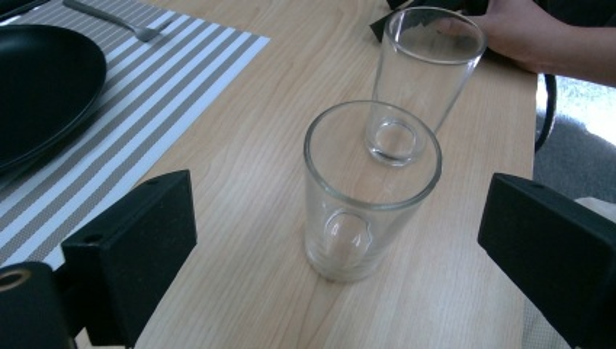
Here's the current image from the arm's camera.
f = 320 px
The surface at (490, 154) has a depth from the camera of 28.5cm.
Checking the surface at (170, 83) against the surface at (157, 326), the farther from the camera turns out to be the surface at (170, 83).
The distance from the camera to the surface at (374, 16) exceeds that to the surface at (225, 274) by 19.4cm.
